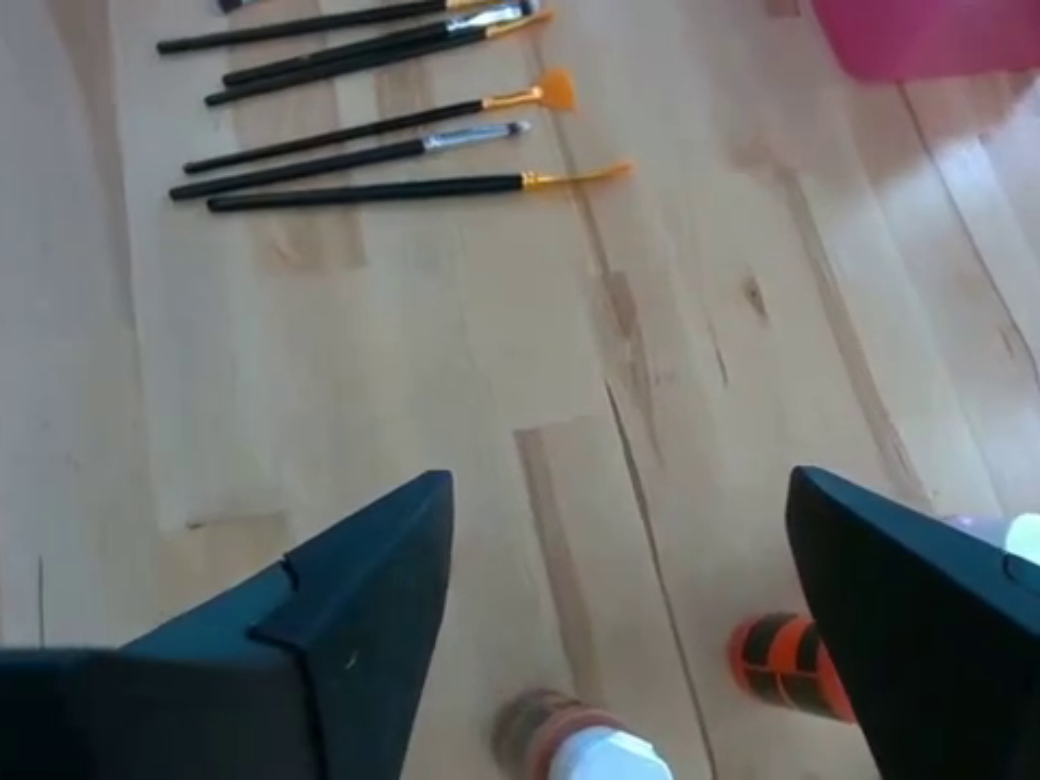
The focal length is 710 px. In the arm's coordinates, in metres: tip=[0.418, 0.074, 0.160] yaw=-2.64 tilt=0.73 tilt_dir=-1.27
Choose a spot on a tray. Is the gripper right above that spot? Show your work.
Tray: pixel (952, 33)
Spot straight below the gripper: (518, 586)
Offset right in the image ≈ 0.213 m
Offset up in the image ≈ 0.278 m
Image right, in the arm's axes = (cos(yaw), sin(yaw)) = (cos(-2.64), sin(-2.64)) = (-0.877, -0.481)
Image up, in the arm's axes = (-sin(yaw), cos(yaw)) = (0.481, -0.877)
Move = offset right * image right + offset up * image up = 0.213 * (-0.877, -0.481) + 0.278 * (0.481, -0.877) = (-0.053, -0.346) m
New position = tip + move = (0.418, 0.074) + (-0.053, -0.346) = (0.365, -0.272) m
Length of the move = sqrt((-0.053)^2 + (-0.346)^2) = 0.350 m
Lined up (within 0.02 m)? 0.350 >= 0.02, so no
